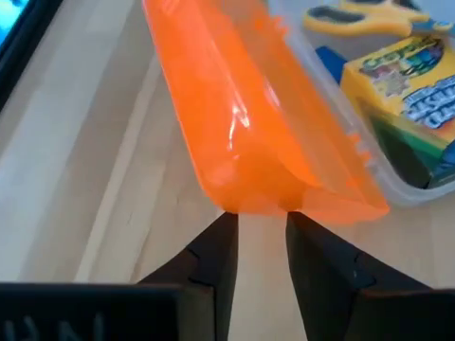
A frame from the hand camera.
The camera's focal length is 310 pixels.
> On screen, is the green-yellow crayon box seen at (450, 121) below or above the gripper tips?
The green-yellow crayon box seen at (450, 121) appears above the gripper tips in the shot.
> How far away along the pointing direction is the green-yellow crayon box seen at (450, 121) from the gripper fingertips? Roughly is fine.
Still 0.08 m.
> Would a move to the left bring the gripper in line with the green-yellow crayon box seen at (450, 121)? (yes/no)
No
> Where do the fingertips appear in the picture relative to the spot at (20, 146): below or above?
In the picture, the fingertips are below the spot at (20, 146).
